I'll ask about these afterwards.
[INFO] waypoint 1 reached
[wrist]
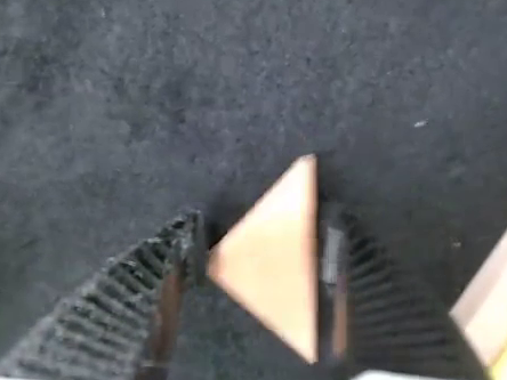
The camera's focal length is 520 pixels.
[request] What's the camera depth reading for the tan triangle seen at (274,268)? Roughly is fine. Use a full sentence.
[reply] The camera sees the tan triangle seen at (274,268) at a depth of 0.12 m.
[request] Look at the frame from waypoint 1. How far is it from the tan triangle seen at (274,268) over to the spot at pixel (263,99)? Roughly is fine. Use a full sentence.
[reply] The straight-line distance between the tan triangle seen at (274,268) and the spot at pixel (263,99) is 0.04 m.
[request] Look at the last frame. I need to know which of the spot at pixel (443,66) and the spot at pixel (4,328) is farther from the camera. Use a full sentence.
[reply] Of the pair the spot at pixel (443,66) and the spot at pixel (4,328), the one farther out is the spot at pixel (4,328).
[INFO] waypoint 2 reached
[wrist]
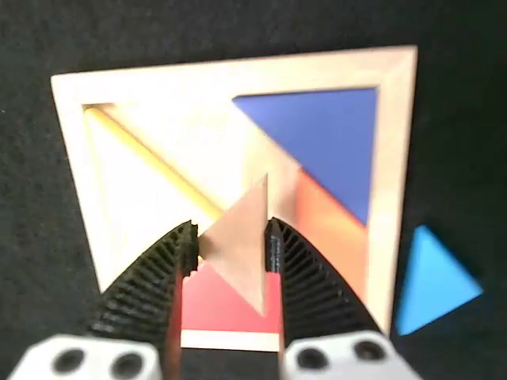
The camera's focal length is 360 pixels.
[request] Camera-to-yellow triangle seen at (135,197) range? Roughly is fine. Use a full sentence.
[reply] The depth of the yellow triangle seen at (135,197) is 0.15 m.
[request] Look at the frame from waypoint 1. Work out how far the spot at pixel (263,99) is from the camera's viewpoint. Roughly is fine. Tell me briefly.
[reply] The depth of the spot at pixel (263,99) is 0.11 m.
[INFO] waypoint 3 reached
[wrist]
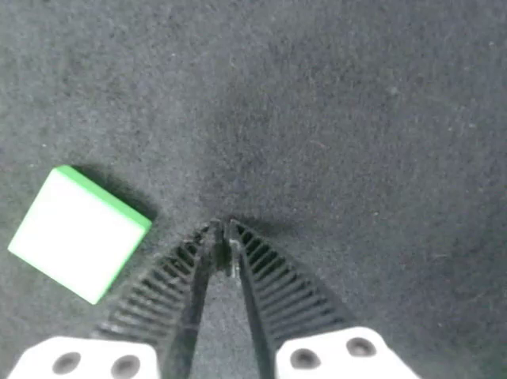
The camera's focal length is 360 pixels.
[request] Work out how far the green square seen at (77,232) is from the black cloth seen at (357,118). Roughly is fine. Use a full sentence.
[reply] Going straight from the green square seen at (77,232) to the black cloth seen at (357,118) covers 0.10 m.
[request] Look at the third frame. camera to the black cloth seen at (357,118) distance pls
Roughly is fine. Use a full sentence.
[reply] The black cloth seen at (357,118) lies at roughly 0.11 m from the camera.
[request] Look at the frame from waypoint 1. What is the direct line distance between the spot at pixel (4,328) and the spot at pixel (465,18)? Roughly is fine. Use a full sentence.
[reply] Taking depth into account, the spot at pixel (4,328) and the spot at pixel (465,18) are 0.13 m apart.
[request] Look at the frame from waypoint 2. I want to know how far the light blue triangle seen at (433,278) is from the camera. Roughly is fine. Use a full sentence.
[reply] The light blue triangle seen at (433,278) sits 0.15 m from the camera.
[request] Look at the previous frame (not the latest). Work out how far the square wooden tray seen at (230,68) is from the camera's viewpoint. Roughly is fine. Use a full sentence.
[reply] The estimated depth of the square wooden tray seen at (230,68) from the camera is 0.13 m.
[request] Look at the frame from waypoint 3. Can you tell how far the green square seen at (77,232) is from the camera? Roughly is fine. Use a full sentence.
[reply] The image puts the green square seen at (77,232) at a depth of 0.12 m.
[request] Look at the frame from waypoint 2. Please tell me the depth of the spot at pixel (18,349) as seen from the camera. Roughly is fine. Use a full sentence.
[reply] The scene depth at the spot at pixel (18,349) is 0.19 m.
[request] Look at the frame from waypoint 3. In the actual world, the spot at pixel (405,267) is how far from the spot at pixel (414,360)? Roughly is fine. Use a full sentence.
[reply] The spot at pixel (405,267) and the spot at pixel (414,360) are 0.04 m apart.
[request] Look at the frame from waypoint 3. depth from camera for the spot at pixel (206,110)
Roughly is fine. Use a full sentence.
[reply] Seen from the camera, the spot at pixel (206,110) lies at a depth of 0.12 m.
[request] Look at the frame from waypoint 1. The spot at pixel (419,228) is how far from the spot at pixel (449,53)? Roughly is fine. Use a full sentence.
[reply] Measured in 3D, the distance from the spot at pixel (449,53) to the spot at pixel (419,228) is 0.04 m.
